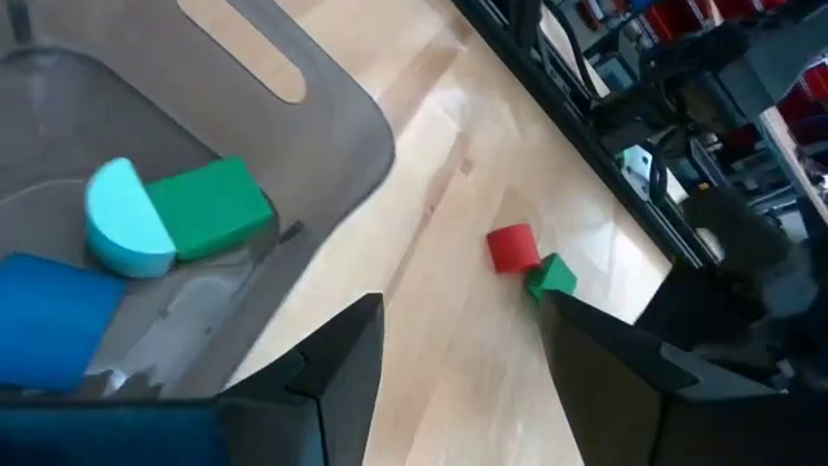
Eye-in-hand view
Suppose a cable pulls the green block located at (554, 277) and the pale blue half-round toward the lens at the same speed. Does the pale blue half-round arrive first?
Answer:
Yes.
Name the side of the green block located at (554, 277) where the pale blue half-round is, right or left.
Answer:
Left.
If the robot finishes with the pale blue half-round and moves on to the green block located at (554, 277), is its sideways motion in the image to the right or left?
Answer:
Right.
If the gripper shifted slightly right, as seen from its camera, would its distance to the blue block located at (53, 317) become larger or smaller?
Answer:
Larger.
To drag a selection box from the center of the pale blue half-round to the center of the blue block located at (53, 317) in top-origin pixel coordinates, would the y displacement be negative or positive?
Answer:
Positive.
